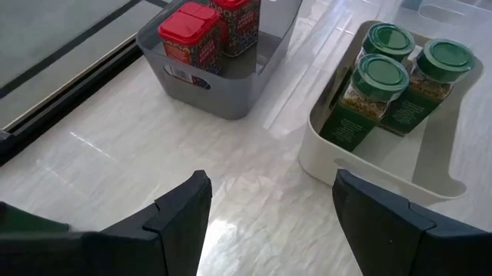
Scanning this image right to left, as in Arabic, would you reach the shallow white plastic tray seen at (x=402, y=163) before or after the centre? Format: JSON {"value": "before"}
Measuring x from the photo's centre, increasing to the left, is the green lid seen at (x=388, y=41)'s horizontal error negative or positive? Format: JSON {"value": "negative"}
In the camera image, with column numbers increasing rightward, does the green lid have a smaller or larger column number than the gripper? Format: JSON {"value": "larger"}
